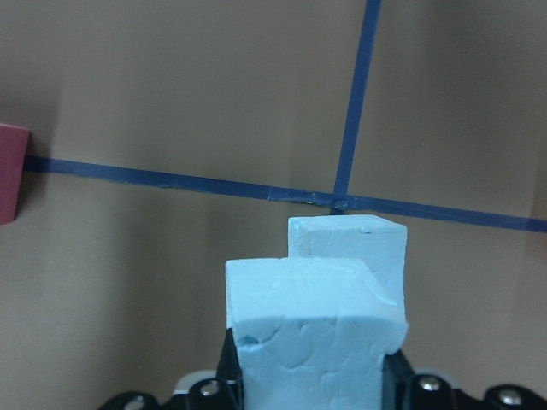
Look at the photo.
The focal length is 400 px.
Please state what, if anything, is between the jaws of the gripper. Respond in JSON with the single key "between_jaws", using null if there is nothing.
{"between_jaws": "pale blue block"}
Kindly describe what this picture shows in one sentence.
A black gripper has a pale blue block between its jaws, with another pale block just beyond it, above a brownish-grey surface marked with strips of blue tape, while a pinkish-red block is partly visible at the left edge.
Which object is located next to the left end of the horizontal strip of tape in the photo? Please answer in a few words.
A pinkish-red block
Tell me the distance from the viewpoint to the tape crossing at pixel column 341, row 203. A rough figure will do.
The z-distance from the camera to the tape crossing at pixel column 341, row 203 is 27 cm.
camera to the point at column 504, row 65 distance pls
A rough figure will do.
Looking through the camera, the point at column 504, row 65 is about 27 cm away.
